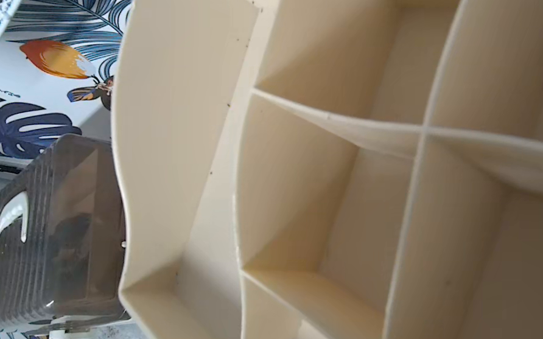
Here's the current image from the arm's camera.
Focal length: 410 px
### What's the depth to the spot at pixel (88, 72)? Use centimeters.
57.7 centimeters.

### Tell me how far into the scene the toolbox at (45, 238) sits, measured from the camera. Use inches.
17.0 inches.

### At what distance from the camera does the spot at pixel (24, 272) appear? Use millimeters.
453 millimeters.

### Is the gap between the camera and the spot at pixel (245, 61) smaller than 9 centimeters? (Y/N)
N.

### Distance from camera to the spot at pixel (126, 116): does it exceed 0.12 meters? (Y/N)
Y.

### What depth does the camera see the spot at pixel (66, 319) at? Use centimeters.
42.8 centimeters.

